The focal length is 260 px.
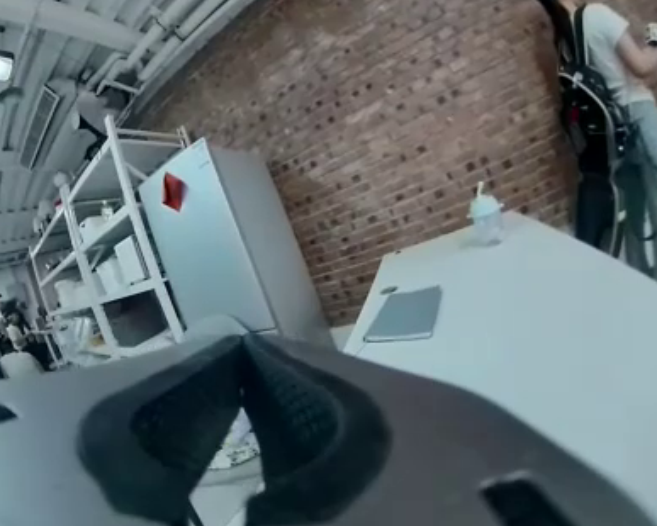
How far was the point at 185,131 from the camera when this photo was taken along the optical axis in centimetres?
146.8

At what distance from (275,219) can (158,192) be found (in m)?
0.618

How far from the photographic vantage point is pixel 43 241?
159.2 cm

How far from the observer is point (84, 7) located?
0.606m

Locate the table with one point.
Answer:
(584,363)

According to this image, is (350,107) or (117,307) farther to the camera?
(117,307)

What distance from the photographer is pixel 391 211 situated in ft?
4.556

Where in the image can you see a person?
(608, 39)

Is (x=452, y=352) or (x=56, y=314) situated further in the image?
(x=56, y=314)

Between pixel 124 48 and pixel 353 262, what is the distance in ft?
7.266

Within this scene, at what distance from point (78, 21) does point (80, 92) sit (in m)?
0.627

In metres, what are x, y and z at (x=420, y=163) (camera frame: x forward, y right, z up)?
(1.282, 0.488, 0.481)

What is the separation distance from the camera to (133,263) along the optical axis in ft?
3.838

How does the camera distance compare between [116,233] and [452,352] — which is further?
[116,233]

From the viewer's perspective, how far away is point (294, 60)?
1.229 metres

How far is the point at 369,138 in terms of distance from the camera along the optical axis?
51.11 inches

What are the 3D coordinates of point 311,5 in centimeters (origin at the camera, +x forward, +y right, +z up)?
(109.1, 2.1, 151.0)

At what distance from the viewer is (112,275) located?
51.69 inches

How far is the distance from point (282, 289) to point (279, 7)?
5.642 feet
